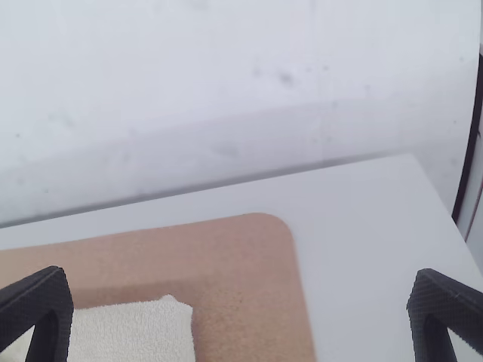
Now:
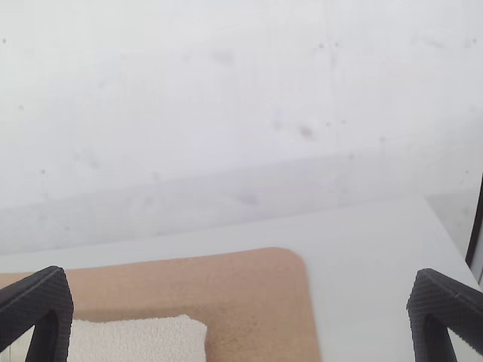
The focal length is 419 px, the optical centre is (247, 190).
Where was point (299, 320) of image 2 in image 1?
[288, 297]
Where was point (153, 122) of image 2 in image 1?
[127, 77]
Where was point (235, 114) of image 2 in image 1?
[211, 64]
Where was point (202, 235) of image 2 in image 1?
[182, 199]
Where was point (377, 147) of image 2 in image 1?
[362, 95]
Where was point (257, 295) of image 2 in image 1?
[242, 268]
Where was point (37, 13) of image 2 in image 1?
out of view
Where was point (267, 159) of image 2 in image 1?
[246, 109]
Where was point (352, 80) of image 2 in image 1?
[335, 28]
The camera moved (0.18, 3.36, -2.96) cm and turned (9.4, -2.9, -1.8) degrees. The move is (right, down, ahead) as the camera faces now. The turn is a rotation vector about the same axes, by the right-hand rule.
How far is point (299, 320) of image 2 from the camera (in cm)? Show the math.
Match in image 1: (288, 297)
Lens distortion: too large to triangulate
Estimated depth ≈ 37.2 cm
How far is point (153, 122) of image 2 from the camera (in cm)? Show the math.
Match in image 1: (127, 77)
Lens distortion: too large to triangulate
Estimated depth ≈ 69.8 cm
